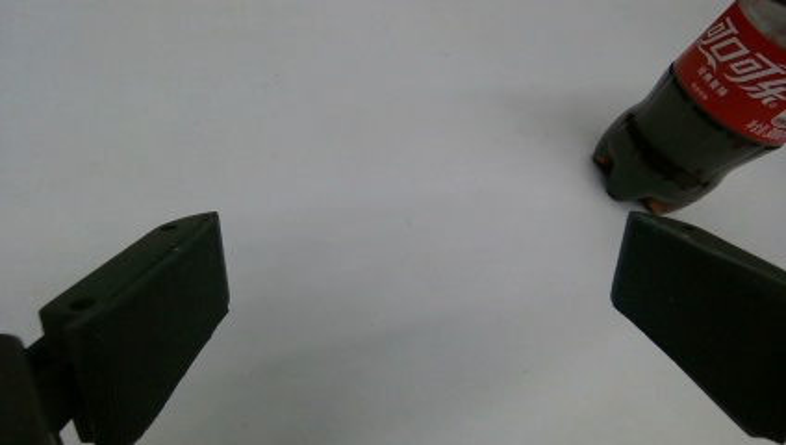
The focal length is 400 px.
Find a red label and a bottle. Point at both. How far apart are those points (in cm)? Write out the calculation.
Red label: pixel (729, 69), depth ≈ 16.7 cm
Bottle: pixel (705, 125), depth ≈ 18.0 cm
Offset in the image plane ≈ 2.0 cm
Depth offset = 18.0 − 16.7 = 1.3 cm
Straight-line distance = √(offset in the image plane² + depth offset²) = √(2.0² + 1.3²) = 2.4 cm
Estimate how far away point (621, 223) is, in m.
0.222
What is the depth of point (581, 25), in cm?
33.6
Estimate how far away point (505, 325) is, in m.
0.169
